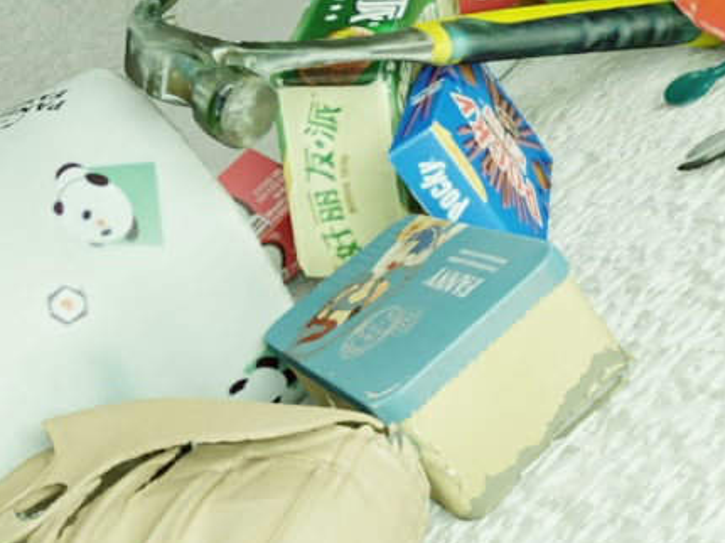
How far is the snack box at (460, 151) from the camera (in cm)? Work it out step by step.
Edge pixels: (470, 64), (470, 224)
Actual size ~ 7.5 cm
Size in pixels = 224 - 64 = 160 px
Focal length ~ 1550 px
Depth = focal length * actual size / size in pixels = 1550 * 7.5 / 160 = 72.7 cm
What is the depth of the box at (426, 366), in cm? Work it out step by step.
Edge pixels: (360, 248), (550, 444)
Actual size ~ 10.1 cm
Size in pixels = sqrt((550 - 360)**2 + (444 - 248)**2) = 273 px
Depth = focal length * actual size / size in pixels = 1550 * 10.1 / 273 = 57.3 cm
